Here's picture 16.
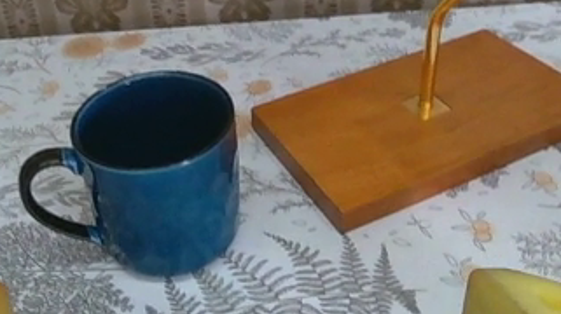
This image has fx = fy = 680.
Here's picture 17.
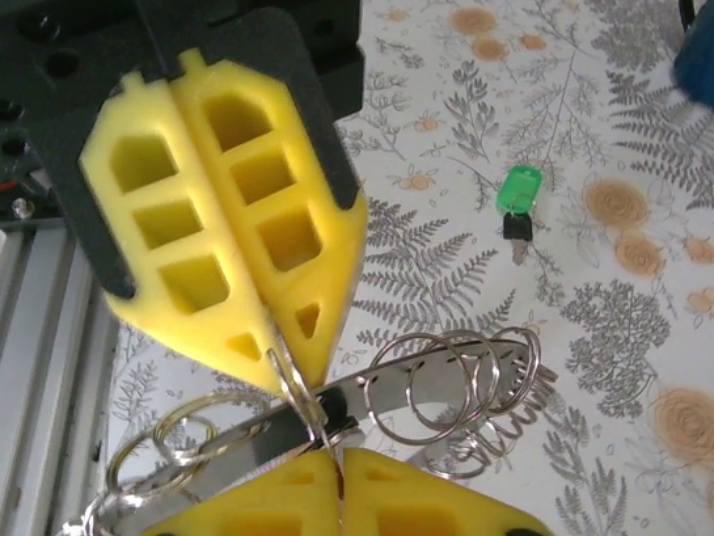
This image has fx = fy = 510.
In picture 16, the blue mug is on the left.
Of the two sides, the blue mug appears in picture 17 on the right.
